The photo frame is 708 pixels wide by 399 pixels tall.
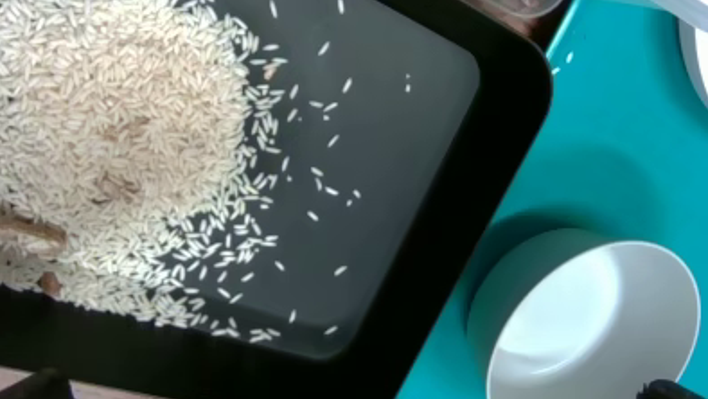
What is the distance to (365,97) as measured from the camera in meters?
0.26

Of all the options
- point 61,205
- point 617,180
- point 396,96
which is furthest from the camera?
point 617,180

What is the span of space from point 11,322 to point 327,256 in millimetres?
134

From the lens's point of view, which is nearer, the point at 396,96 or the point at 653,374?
the point at 396,96

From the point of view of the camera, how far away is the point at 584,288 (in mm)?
323

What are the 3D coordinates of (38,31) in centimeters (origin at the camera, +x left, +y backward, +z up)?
(11.4, -20.9, 6.1)

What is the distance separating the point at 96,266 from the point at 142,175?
0.04m

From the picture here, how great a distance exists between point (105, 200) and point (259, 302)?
0.08 m

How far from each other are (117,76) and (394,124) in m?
0.12

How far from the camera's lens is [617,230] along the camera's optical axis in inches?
12.65

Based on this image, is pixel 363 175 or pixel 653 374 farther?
pixel 653 374

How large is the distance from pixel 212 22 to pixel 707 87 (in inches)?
9.36

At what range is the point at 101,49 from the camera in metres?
0.22

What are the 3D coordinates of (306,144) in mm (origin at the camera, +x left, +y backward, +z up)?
(21, -255, 24)

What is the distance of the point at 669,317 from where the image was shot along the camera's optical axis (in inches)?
12.02

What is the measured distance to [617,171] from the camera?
30.8 cm

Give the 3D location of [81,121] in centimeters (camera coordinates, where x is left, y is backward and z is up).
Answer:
(10.4, -22.3, 3.0)

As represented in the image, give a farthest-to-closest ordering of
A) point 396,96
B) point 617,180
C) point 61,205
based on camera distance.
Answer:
point 617,180, point 396,96, point 61,205

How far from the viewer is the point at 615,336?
331mm

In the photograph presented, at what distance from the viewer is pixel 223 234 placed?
0.26 meters

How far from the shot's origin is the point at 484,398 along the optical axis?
13.33 inches

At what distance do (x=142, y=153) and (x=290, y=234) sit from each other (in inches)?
2.88
